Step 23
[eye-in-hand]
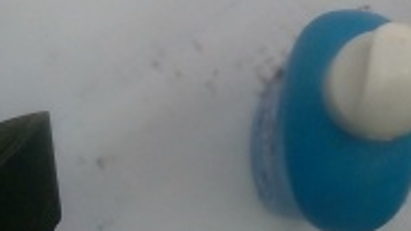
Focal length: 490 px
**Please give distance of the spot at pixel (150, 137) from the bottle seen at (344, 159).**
0.192 m

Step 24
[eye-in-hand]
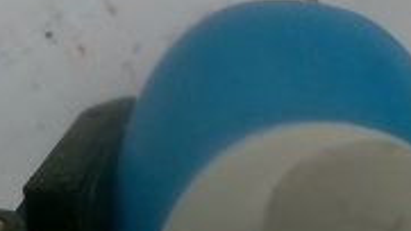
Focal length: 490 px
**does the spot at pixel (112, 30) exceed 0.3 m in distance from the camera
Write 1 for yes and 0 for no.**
0

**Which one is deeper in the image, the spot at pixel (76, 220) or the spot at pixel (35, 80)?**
The spot at pixel (35, 80)

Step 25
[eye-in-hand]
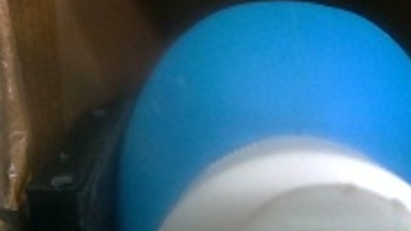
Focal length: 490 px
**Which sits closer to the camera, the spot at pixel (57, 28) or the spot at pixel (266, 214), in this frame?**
The spot at pixel (266, 214)

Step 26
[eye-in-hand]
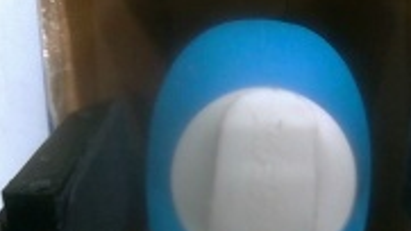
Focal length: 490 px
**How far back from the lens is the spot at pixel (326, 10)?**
0.258 m

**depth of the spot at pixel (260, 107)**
0.080 m

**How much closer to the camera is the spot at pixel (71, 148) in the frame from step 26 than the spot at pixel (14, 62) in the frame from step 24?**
0.154 m

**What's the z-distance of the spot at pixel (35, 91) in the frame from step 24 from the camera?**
0.236 m

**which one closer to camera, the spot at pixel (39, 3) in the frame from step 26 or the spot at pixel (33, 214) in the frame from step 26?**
The spot at pixel (33, 214) in the frame from step 26

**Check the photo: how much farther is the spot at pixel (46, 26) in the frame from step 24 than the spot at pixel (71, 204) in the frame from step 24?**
0.161 m

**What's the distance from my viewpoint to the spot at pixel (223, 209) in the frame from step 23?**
0.331 m

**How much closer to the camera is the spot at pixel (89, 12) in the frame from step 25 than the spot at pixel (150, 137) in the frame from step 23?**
0.212 m

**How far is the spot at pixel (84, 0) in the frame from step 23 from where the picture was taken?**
0.350 m

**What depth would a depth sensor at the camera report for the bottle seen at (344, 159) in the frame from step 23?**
0.164 m

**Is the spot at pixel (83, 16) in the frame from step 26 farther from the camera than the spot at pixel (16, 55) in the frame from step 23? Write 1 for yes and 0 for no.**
0

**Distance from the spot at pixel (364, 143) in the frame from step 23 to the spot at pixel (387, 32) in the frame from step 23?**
0.037 m

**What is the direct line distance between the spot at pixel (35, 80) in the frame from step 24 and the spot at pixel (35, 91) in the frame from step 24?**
0.005 m

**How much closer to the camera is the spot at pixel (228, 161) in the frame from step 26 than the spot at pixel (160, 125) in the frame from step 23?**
0.256 m

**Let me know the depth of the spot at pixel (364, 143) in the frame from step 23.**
0.158 m

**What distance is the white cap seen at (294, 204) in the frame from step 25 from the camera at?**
0.056 m

